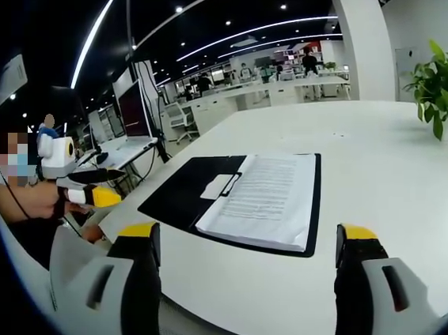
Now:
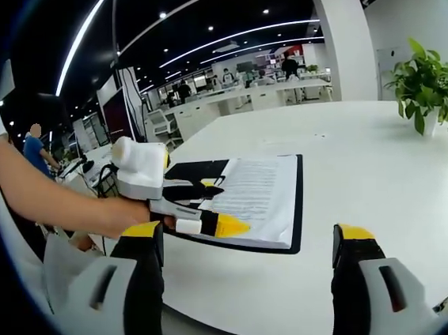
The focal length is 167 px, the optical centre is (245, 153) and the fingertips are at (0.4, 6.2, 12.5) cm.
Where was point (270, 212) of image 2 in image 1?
[286, 213]
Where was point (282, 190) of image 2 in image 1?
[299, 190]
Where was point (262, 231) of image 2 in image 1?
[277, 232]
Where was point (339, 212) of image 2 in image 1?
[354, 214]
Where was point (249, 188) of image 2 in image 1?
[266, 186]
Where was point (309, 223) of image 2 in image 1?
[326, 227]
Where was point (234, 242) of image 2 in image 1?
[248, 242]
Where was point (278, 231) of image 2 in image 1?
[293, 234]
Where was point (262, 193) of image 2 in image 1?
[279, 193]
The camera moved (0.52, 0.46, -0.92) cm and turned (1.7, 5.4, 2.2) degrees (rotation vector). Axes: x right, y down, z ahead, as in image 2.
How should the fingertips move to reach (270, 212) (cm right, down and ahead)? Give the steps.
Match in image 1: (286, 213)
Lens distortion: small
Without the rotation = (286, 213) rotated by (-1.7, -5.4, -2.2) degrees = (272, 216)
Parallax in y = 216 - 212 = 4 px, too small to triangulate
Estimated depth: about 30.0 cm
Right of the camera: about 4.7 cm
Down from the camera: about 11.2 cm
Offset = (right, down, depth) - fingertips = (4.7, 11.2, 30.0) - (0.4, 6.2, 12.5) = (4.3, 5.0, 17.5) cm
If I closed now, would that point be between the fingertips? no
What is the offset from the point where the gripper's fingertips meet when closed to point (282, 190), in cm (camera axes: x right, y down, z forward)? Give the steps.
Match in image 1: (299, 190)
Lens distortion: small
Without the rotation = (299, 190) rotated by (-1.7, -5.4, -2.2) degrees = (284, 192)
Parallax in x = 284 - 282 = 2 px, too small to triangulate
Estimated depth: about 35.8 cm
Right of the camera: about 8.1 cm
Down from the camera: about 8.0 cm
Offset = (right, down, depth) - fingertips = (8.1, 8.0, 35.8) - (0.4, 6.2, 12.5) = (7.7, 1.8, 23.3) cm
If I closed now, would that point be between the fingertips? no
